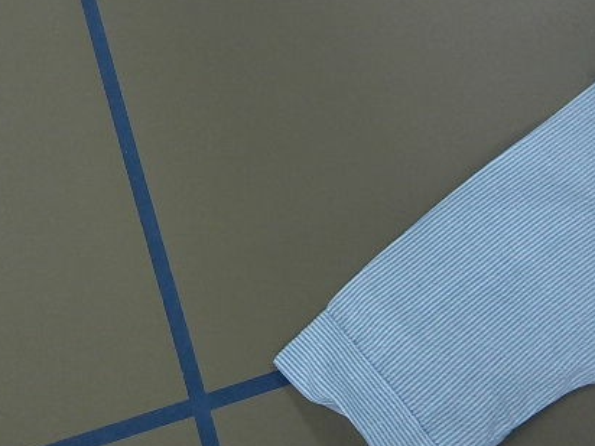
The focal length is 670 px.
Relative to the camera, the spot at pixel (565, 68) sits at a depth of 44.0cm.
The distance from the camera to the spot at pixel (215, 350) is 40.1cm.
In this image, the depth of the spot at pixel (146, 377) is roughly 39.7cm.
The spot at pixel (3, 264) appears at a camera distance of 41.2cm.
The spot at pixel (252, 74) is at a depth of 43.9cm.
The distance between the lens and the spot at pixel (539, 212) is 41.7cm.
